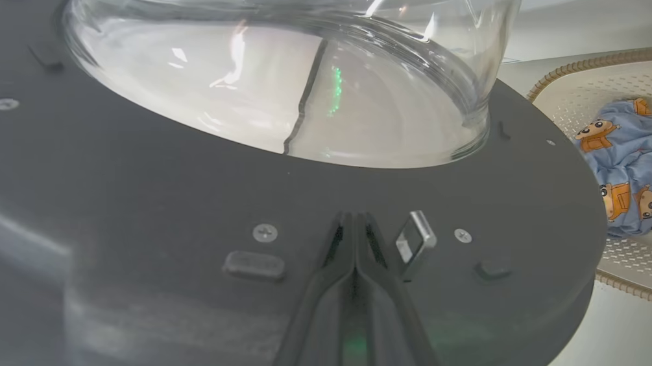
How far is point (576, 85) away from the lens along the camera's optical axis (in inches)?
15.16

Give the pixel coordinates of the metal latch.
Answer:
(416, 242)

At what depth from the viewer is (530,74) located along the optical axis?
0.554 meters

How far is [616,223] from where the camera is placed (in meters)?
0.373

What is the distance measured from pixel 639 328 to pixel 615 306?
3.6cm

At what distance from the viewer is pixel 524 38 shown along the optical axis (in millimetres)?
391

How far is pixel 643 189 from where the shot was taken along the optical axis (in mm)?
347

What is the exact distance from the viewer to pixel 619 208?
0.361 m

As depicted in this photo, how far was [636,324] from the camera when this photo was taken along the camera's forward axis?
15.40 inches

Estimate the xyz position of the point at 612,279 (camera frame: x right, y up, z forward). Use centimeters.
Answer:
(29.0, -9.9, 30.7)

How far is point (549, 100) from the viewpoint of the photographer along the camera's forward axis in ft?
1.351

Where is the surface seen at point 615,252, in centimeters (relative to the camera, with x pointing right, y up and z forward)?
(34.5, -8.4, 36.1)
